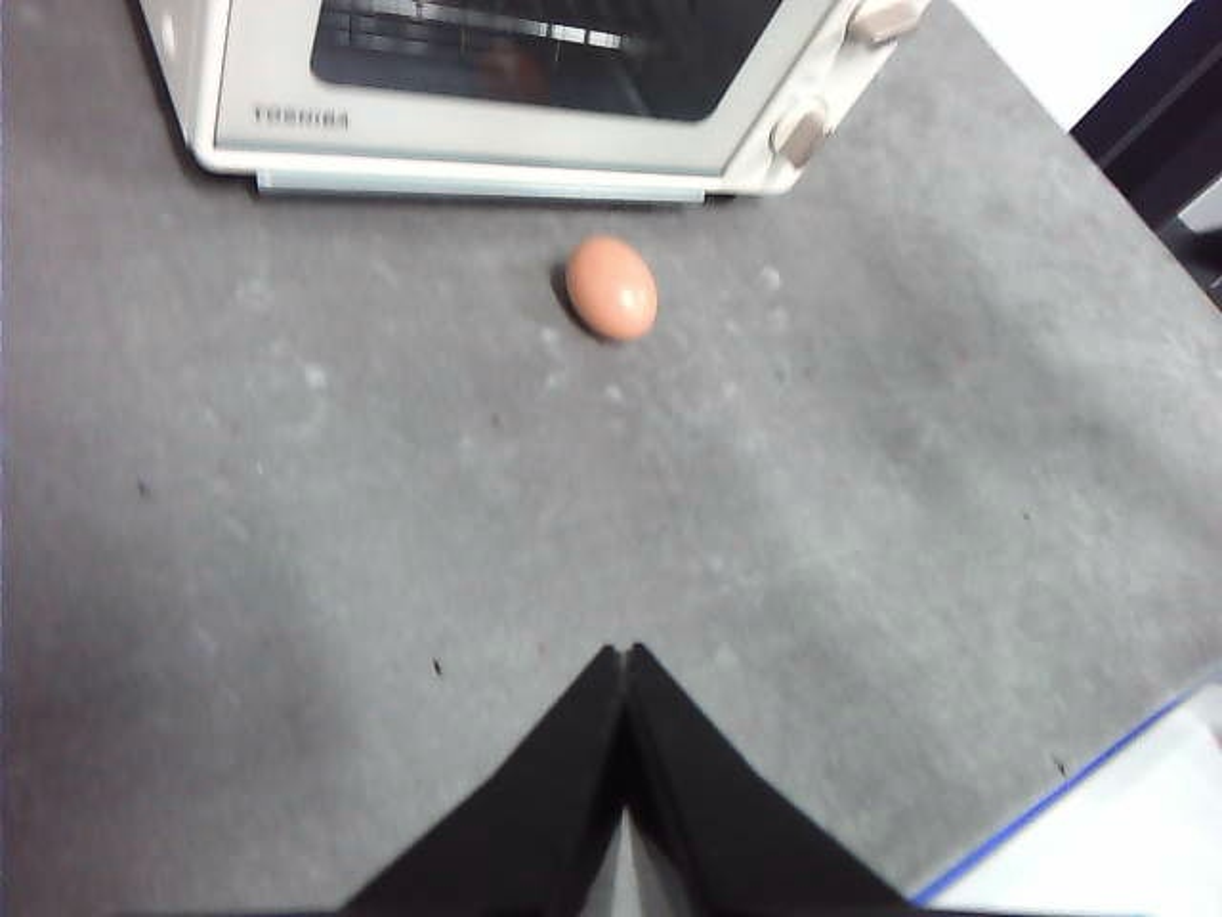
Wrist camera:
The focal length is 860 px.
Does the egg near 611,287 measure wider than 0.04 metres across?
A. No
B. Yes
B. Yes
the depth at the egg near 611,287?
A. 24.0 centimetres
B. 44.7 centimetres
B. 44.7 centimetres
